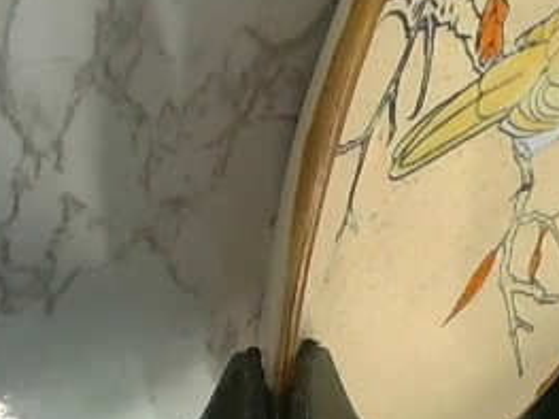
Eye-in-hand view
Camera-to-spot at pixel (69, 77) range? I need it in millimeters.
107 millimeters
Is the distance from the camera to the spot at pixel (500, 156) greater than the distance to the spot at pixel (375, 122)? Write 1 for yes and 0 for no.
1
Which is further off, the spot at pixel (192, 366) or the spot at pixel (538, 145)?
The spot at pixel (538, 145)
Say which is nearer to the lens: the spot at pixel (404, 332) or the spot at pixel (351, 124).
The spot at pixel (351, 124)
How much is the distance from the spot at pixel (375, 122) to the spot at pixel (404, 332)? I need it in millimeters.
57 millimeters
